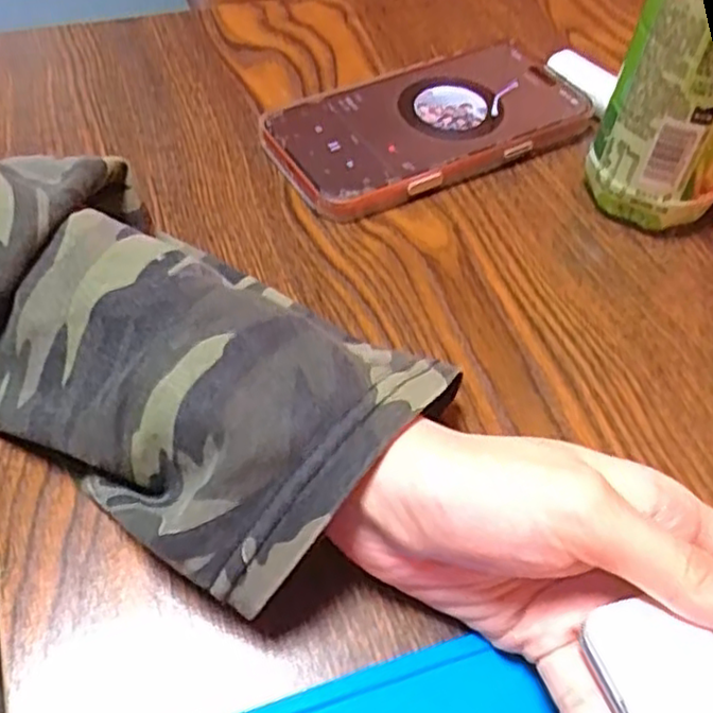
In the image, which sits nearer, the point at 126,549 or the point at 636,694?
the point at 636,694

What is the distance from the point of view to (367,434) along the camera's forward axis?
20.4 cm

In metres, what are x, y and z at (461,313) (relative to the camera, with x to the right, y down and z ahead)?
(0.044, -0.018, 0.314)

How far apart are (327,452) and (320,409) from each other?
0.039 feet

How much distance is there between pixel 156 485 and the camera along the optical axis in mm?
238

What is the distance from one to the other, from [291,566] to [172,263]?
10.8 cm

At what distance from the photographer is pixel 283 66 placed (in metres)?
0.424

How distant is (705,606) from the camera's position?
185 mm

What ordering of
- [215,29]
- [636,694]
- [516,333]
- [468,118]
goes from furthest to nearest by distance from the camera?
[215,29]
[468,118]
[516,333]
[636,694]

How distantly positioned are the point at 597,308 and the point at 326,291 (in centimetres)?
11.7

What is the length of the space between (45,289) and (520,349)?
0.590 feet

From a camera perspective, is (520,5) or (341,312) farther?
(520,5)

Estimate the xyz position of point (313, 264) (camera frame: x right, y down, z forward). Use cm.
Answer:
(-1.9, -4.0, 32.6)

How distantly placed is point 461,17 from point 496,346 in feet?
0.866

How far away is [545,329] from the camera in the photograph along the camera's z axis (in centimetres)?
31.3

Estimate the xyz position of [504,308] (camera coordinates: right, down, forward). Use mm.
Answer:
(63, -20, 318)

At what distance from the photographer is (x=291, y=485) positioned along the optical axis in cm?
20.1

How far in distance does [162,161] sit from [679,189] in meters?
0.240

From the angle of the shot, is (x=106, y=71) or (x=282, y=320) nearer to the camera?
(x=282, y=320)

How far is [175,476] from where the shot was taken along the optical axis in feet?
0.744

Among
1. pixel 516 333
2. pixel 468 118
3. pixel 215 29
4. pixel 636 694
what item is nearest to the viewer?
pixel 636 694

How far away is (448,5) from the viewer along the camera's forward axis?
0.471 m

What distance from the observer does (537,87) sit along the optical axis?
1.312ft
